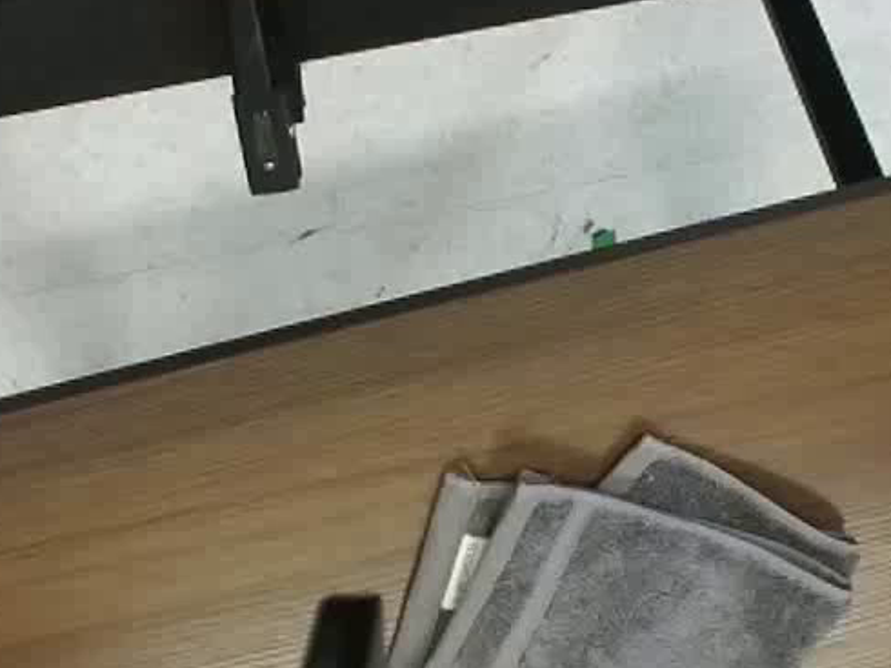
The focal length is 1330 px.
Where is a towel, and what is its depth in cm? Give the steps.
Position in the image: (626, 603)
Endpoints: (413, 586), (799, 661)
Size in the image = sqrt((799 - 413)^2 + (661 - 586)^2) = 393 px
Real size ≈ 18.9 cm
Distance from the camera = focal length * real size / size in the image = 1330 * 18.9 / 393 = 64.0 cm
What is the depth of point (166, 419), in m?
0.530
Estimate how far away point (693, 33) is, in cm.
114.8
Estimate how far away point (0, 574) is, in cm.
55.3
